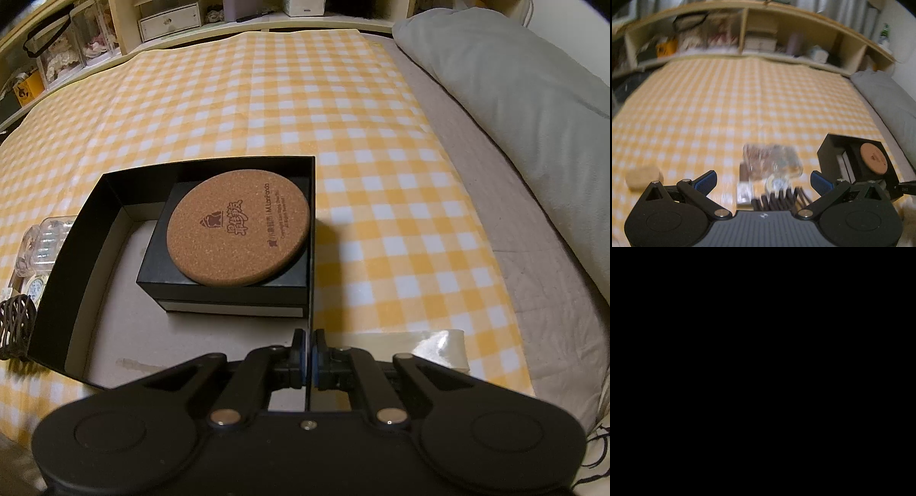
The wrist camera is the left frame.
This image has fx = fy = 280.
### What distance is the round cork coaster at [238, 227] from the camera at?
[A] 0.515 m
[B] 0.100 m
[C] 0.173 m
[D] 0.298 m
[C]

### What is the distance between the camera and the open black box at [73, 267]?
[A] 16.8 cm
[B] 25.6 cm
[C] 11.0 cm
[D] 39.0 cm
[A]

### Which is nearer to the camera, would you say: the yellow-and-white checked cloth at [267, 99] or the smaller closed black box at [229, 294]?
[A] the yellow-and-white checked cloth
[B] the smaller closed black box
[B]

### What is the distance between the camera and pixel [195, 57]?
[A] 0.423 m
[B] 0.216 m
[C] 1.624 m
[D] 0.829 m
[A]

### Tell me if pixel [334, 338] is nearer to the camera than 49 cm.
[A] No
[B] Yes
[B]

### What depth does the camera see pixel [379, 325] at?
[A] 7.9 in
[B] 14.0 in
[A]

